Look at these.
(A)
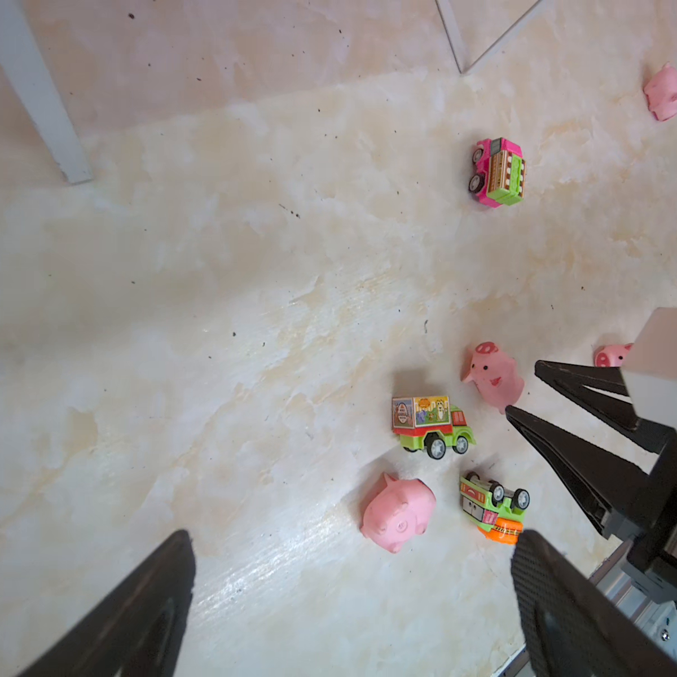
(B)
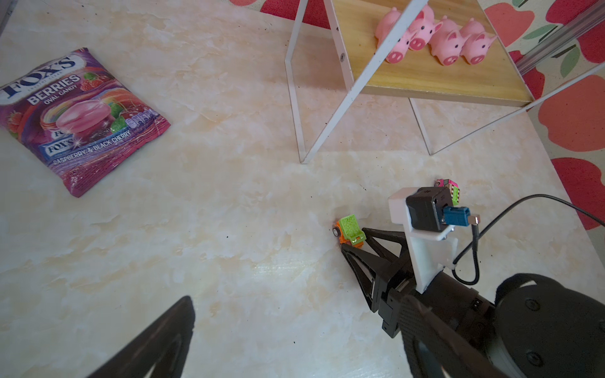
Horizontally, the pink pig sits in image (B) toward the right.
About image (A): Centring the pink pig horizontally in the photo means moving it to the left.
